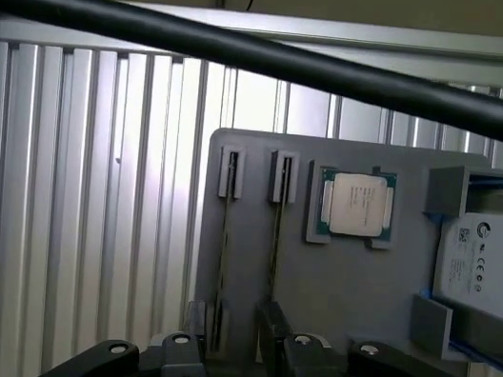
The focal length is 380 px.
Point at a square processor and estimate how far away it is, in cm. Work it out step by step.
Position in the image: (356, 202)
Endpoints: (321, 200), (392, 207)
Apparent size = sqrt((392 - 321)**2 + (207 - 200)**2) = 71 px
Real size ~ 5.1 cm
Depth = focal length * real size / apparent size = 380 * 5.1 / 71 = 27.3 cm
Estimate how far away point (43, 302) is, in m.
0.279
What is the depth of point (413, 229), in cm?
27.3
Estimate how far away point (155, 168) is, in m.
0.279
